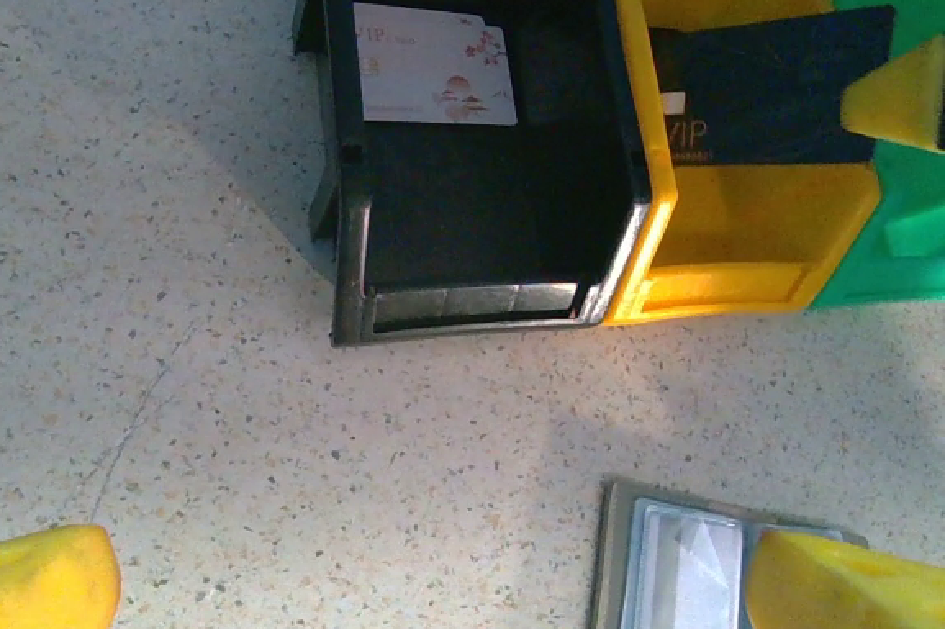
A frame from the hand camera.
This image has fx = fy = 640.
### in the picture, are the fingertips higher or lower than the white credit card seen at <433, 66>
Lower

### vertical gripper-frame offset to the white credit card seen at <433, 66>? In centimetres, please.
Up 4.7 centimeters

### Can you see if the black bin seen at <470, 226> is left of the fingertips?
No

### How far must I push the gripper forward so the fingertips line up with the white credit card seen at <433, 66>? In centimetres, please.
26.4 centimeters

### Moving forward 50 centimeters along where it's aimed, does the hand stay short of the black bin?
No

